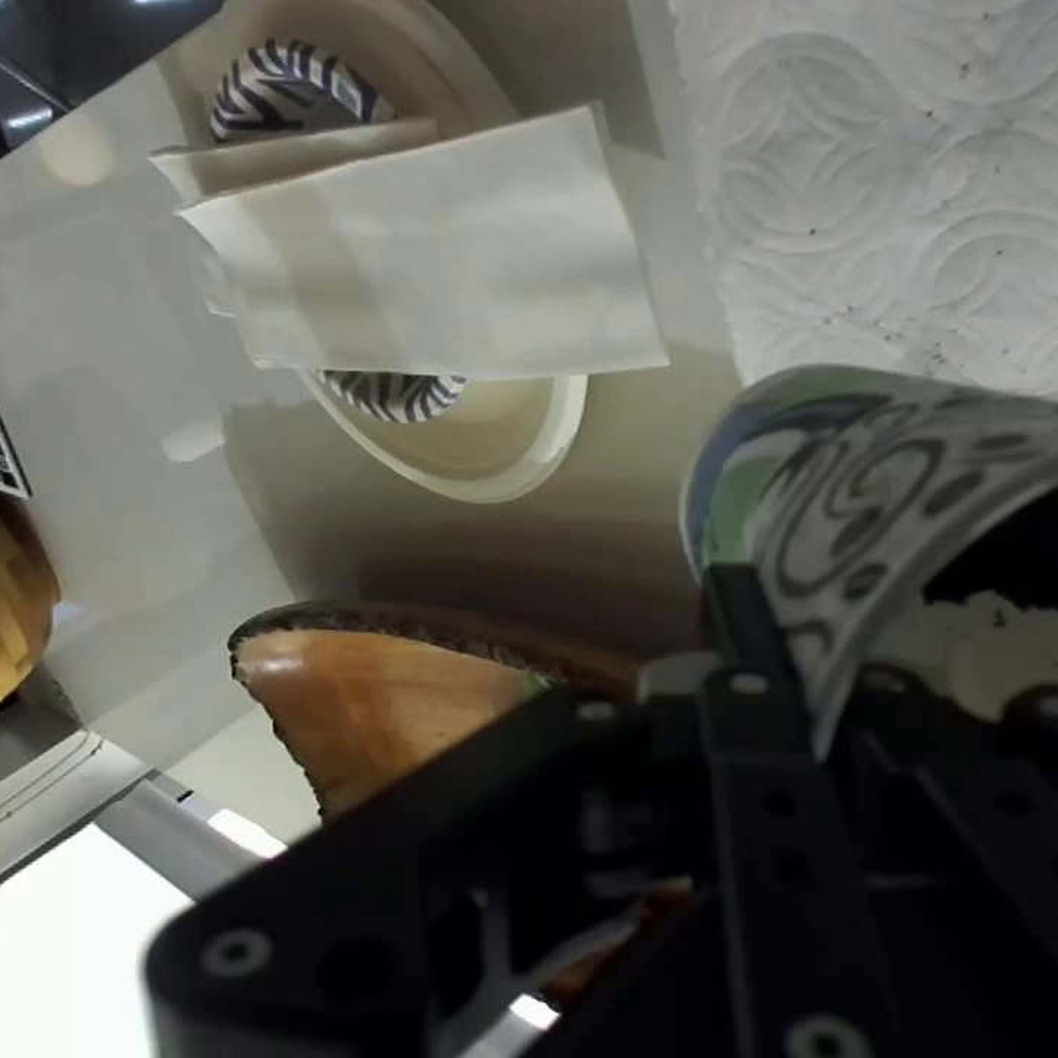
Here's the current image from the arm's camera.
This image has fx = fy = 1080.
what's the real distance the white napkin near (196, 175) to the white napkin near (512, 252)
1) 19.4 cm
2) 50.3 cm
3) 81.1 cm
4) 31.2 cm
1)
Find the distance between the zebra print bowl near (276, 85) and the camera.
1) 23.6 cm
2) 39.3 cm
2)
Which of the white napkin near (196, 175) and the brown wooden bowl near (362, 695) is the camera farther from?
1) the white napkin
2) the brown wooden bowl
2)
